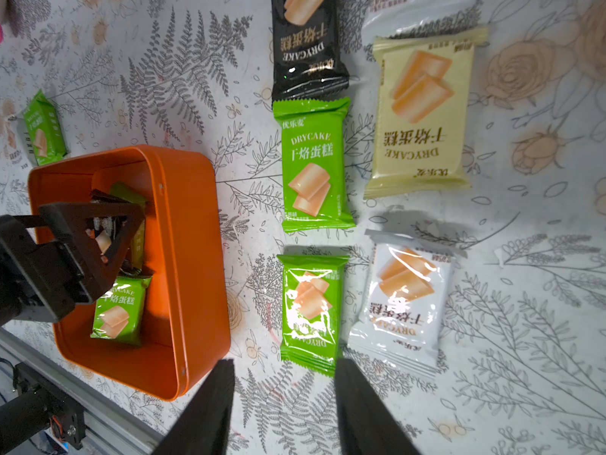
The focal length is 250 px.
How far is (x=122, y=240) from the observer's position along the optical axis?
0.662 feet

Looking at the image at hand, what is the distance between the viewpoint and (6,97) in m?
0.329

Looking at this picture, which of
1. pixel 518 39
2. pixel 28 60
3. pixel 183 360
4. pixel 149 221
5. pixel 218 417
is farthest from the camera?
pixel 28 60

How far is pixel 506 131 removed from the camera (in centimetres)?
14.2

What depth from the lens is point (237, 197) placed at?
0.688 feet

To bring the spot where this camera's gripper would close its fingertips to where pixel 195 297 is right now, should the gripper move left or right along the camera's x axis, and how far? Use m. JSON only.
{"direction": "left", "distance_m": 0.077}

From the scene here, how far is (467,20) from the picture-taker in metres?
0.141

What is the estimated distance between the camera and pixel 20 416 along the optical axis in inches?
13.74

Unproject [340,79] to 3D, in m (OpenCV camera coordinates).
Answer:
(0.022, -0.083, 0.155)

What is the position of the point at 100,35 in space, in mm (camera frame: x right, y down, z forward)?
(-206, -182, 243)

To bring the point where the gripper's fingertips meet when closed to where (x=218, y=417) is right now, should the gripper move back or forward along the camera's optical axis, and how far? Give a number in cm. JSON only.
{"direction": "back", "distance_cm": 2.3}

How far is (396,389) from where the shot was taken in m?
0.183

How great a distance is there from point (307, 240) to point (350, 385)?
4.64 inches

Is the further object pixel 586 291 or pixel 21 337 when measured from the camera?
pixel 21 337

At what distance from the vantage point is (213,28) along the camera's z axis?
0.639 feet

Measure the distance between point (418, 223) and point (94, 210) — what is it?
236 millimetres

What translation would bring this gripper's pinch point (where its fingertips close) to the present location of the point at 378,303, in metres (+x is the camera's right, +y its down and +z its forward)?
(0.053, -0.007, 0.068)

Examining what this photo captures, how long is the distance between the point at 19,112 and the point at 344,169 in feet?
1.395

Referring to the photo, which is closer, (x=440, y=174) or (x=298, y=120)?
(x=440, y=174)

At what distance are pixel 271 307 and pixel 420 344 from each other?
11.1cm

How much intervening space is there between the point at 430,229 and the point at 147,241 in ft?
0.845

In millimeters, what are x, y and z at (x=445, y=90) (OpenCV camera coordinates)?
(72, -66, 136)

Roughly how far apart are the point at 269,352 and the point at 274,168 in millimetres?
146

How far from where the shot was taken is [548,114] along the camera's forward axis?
0.444 ft

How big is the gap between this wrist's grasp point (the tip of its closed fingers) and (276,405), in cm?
16.2

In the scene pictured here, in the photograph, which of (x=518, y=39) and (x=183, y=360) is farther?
(x=183, y=360)

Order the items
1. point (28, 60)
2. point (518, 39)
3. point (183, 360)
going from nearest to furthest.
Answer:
point (518, 39) < point (183, 360) < point (28, 60)
